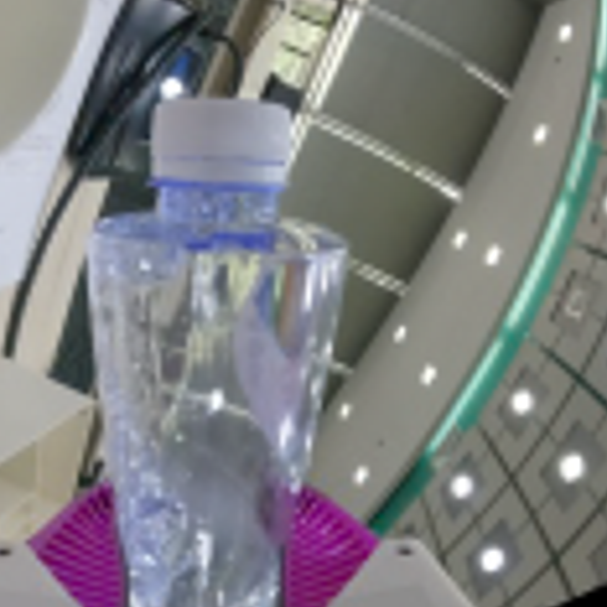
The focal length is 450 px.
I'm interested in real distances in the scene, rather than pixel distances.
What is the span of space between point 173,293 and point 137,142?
0.408m

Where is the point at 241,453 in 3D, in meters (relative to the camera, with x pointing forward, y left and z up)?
(0.091, 0.012, -0.032)

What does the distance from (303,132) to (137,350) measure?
5005mm

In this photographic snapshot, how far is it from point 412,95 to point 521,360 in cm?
308.4

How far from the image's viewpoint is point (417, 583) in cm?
8.5

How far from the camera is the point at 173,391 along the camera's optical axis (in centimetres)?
8.5

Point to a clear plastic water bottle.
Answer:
[215,376]

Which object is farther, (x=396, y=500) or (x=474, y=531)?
(x=396, y=500)

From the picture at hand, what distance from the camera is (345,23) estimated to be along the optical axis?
4167 millimetres

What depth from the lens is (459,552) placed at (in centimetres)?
256.0

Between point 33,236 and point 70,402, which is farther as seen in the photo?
point 33,236

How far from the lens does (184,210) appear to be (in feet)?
0.308

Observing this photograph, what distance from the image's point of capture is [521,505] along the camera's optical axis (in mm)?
2278

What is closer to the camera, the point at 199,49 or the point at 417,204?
the point at 199,49

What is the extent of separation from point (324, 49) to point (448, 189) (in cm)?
209.2

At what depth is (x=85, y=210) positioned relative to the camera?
47.6 centimetres

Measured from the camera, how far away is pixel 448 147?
15.763ft

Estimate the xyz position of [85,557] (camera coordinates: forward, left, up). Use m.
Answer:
(0.085, 0.048, -0.061)
